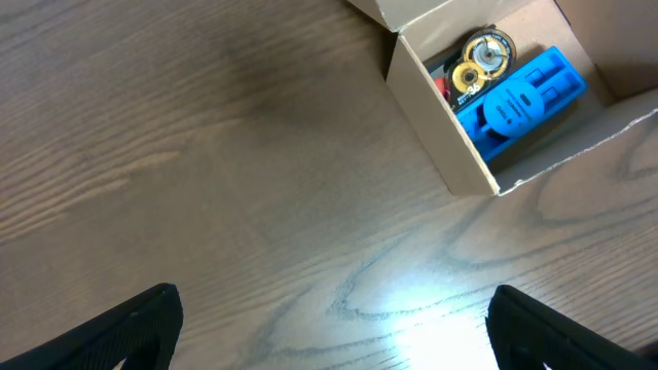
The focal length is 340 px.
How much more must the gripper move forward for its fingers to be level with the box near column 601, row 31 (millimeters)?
about 259 millimeters
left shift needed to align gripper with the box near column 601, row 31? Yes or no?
no
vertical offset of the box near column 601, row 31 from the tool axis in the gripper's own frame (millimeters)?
up 66 millimeters
